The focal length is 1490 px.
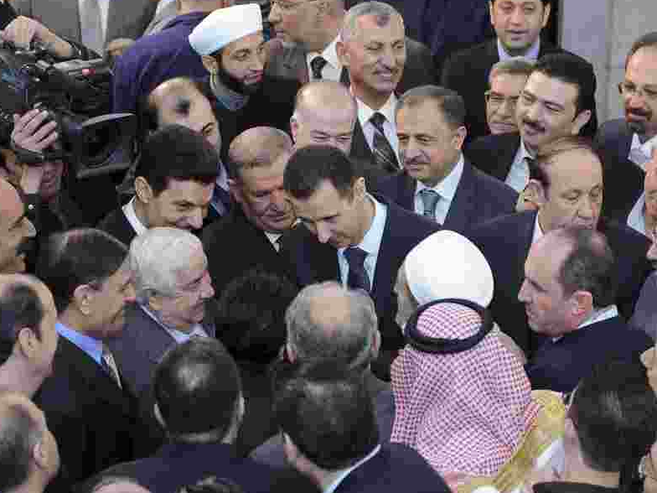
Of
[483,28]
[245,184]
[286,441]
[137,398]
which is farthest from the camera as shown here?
[483,28]

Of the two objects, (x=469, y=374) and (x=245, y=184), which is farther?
(x=245, y=184)

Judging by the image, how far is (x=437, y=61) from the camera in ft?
22.1

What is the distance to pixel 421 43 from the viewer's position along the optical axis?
662 cm

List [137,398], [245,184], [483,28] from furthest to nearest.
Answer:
[483,28] > [245,184] > [137,398]

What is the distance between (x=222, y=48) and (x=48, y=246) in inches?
61.2

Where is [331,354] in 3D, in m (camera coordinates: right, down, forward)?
(0.01, 0.27, 3.70)

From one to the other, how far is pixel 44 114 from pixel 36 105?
57 mm

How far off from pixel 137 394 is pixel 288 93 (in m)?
1.98

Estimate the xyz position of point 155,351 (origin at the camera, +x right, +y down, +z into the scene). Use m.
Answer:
(-0.49, 0.30, 4.25)

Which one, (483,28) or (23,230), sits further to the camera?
(483,28)

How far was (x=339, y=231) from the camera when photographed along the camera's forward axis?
4629 millimetres

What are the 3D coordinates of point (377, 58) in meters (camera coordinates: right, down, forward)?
(0.19, -0.72, 5.68)

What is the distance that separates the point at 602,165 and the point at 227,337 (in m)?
2.07

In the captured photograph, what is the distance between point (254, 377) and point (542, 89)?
2.12 metres

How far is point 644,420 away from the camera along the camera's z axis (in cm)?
329

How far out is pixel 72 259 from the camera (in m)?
4.13

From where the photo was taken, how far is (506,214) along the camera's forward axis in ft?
16.4

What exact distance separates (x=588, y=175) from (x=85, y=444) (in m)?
1.93

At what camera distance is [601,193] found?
194 inches

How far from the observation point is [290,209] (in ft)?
16.4

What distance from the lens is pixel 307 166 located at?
4.59m

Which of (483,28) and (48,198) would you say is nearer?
(48,198)
